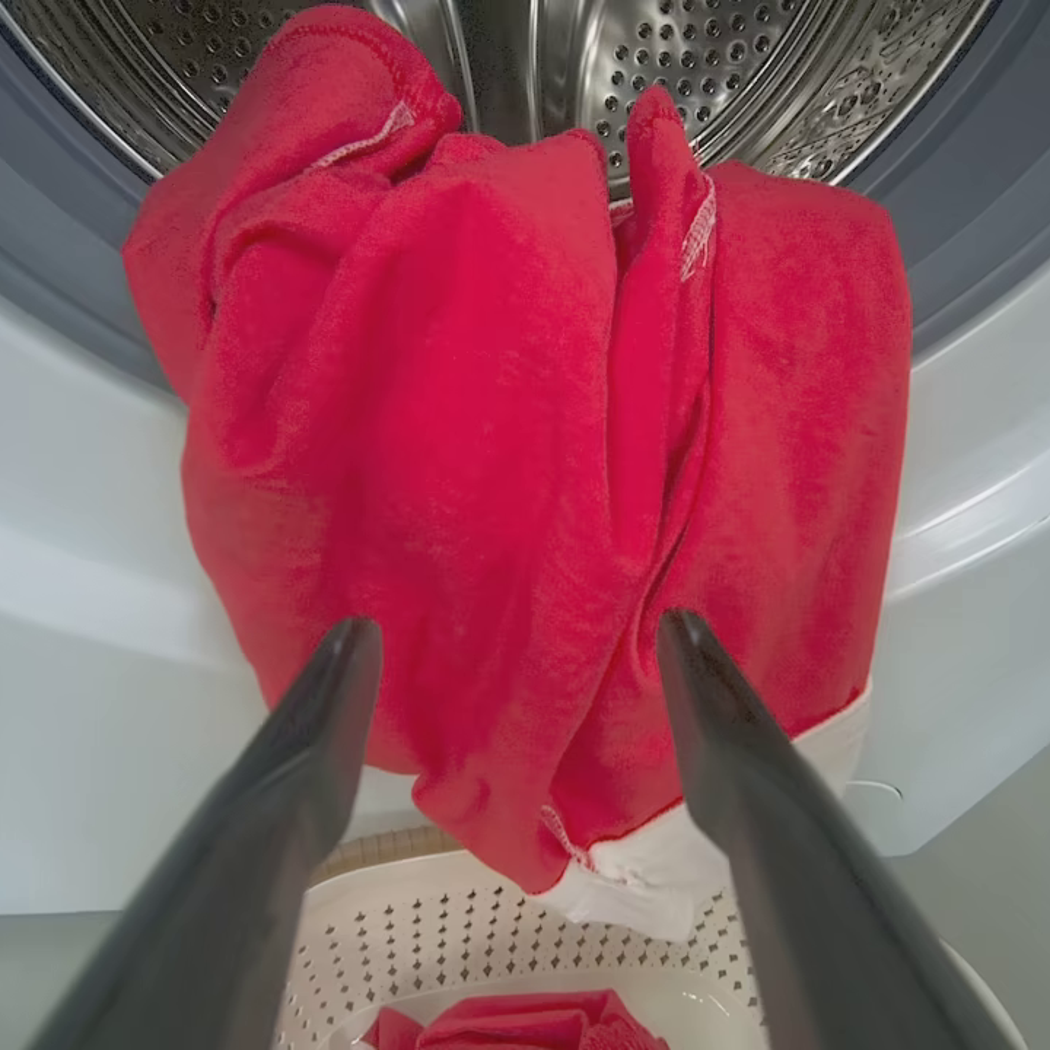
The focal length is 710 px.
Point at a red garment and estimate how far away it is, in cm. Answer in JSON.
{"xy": [514, 436], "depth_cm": 14.7}
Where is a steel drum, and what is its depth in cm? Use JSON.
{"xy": [778, 59], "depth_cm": 42.6}
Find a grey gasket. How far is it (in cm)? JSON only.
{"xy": [45, 263], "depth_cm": 16.1}
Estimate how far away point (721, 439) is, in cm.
16.4
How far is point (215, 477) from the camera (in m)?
0.148
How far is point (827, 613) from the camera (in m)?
0.203
